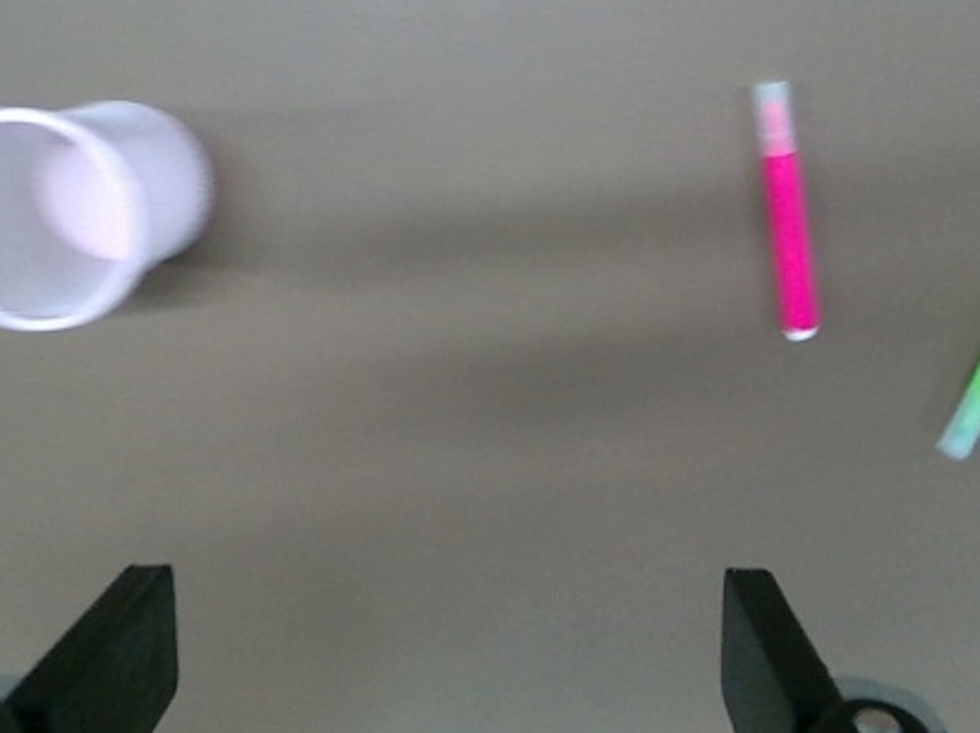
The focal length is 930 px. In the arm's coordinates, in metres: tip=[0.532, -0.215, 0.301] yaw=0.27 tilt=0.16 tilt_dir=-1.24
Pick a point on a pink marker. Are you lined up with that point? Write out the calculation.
Pink marker: pixel (772, 97)
Where the gripper would land: (483, 208)
Gap right in the image: about 0.143 m
Gap up in the image: about 0.053 m
Image right, in the arm's axes = (cos(yaw), sin(yaw)) = (cos(0.27), sin(0.27)) = (0.964, 0.267)
Image up, in the arm's axes = (-sin(yaw), cos(yaw)) = (-0.267, 0.964)
Move = gap right * image right + gap up * image up = 0.143 * (0.964, 0.267) + 0.053 * (-0.267, 0.964) = (0.124, 0.089) m
Goal = tip + move = (0.532, -0.215) + (0.124, 0.089) = (0.656, -0.126) m
Distance to move = sqrt(0.124^2 + 0.089^2) = 0.153 m
Lined up (within 0.02 m)? 0.153 >= 0.02, so no
